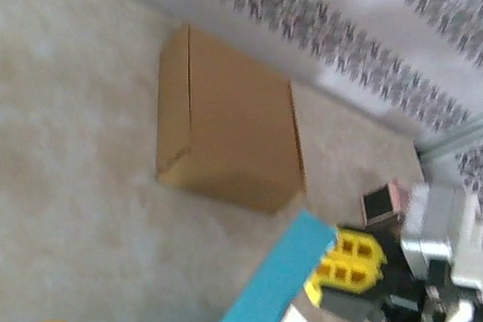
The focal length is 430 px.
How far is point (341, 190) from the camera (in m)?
0.590
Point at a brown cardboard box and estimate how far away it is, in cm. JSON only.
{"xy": [227, 139], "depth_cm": 40.0}
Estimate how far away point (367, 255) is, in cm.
28.3
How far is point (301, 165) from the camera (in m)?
0.457
